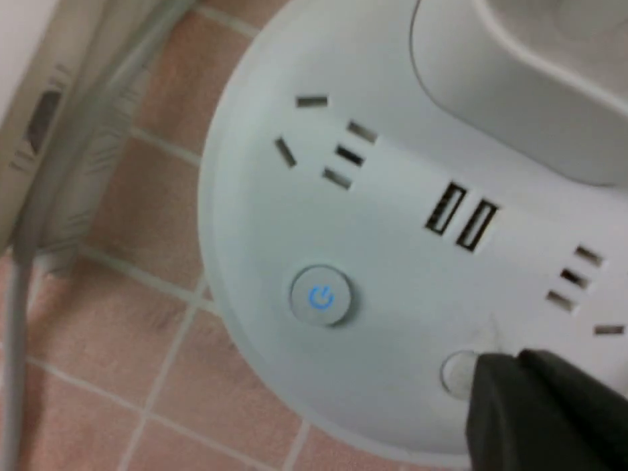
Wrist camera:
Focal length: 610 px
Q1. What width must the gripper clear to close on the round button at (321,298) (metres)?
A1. Something like 0.015 metres.

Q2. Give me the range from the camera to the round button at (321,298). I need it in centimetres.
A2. Its depth is about 15.1 centimetres.

